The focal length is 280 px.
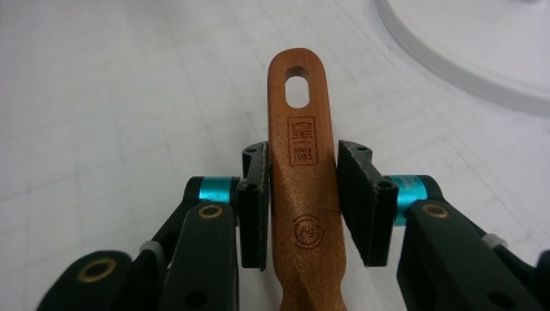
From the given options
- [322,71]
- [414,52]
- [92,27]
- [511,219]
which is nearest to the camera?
[322,71]

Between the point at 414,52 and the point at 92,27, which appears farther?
the point at 92,27

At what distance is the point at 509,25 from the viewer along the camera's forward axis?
7.34 inches

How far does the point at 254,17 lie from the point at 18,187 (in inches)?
7.08

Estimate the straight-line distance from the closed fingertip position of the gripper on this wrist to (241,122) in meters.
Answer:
0.062

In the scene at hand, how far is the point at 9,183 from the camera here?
14.6 centimetres

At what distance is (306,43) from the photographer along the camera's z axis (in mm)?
195

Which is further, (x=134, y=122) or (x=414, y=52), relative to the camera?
(x=414, y=52)

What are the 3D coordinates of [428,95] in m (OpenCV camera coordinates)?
(0.093, -0.036, 0.171)

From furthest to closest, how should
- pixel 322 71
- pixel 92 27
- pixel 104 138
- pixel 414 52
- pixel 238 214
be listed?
1. pixel 92 27
2. pixel 414 52
3. pixel 104 138
4. pixel 322 71
5. pixel 238 214

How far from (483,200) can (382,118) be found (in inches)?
2.53

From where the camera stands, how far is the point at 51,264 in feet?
0.411

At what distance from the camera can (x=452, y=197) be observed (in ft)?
0.453

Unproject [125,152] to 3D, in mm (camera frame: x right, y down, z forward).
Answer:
(-82, -1, 154)

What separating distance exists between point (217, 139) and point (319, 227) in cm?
9.2

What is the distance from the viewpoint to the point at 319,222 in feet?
0.273

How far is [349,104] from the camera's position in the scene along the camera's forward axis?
6.61 inches

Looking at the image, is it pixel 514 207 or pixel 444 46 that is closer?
pixel 514 207

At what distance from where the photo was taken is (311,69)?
0.102 m

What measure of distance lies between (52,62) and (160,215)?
143mm

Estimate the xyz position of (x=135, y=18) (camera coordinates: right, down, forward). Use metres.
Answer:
(-0.106, -0.103, 0.212)

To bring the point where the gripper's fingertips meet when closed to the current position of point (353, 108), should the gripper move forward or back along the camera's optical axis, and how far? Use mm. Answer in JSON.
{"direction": "forward", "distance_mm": 54}

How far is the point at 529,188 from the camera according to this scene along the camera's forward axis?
0.140 m

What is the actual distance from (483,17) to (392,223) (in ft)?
0.653

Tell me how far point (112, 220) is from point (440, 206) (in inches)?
5.41

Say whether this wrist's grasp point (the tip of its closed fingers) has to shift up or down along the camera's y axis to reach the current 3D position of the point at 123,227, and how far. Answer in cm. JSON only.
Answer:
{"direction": "down", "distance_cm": 2.8}

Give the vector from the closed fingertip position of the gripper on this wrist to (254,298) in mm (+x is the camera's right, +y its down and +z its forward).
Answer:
(-17, 54, 5)
